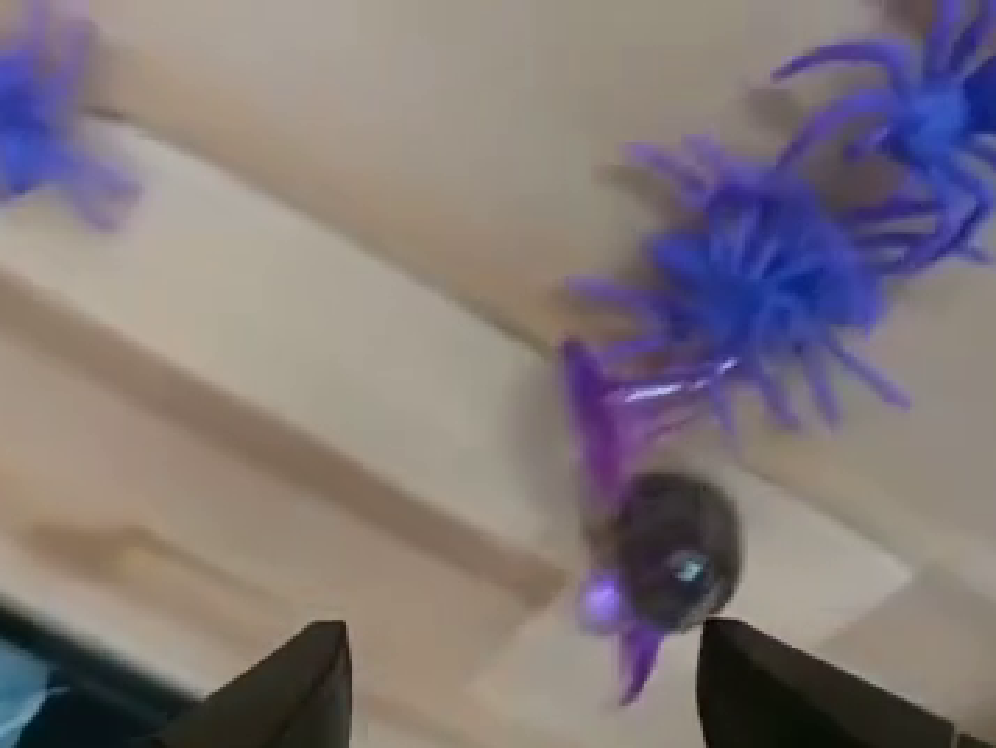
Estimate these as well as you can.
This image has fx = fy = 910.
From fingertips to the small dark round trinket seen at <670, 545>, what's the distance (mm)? 25 millimetres
